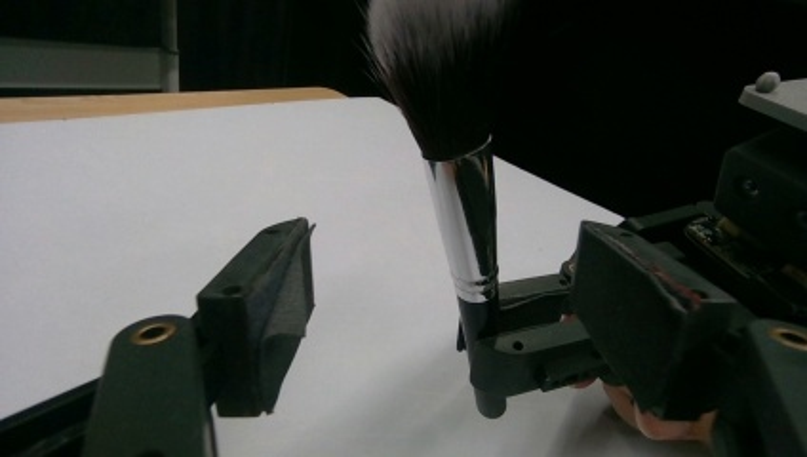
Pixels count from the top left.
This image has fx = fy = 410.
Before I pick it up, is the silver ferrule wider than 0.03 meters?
no
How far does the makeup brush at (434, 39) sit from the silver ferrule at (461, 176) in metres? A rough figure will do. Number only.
0.03
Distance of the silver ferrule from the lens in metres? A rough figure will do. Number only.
0.09
